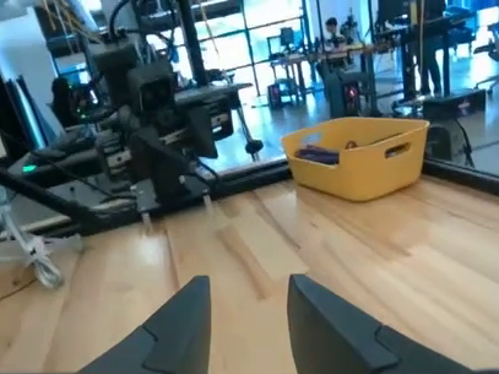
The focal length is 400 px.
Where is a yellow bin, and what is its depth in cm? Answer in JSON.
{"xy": [357, 155], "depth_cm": 50.7}
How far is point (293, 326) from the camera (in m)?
0.10
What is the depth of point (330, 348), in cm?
7.8
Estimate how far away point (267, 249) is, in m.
0.48
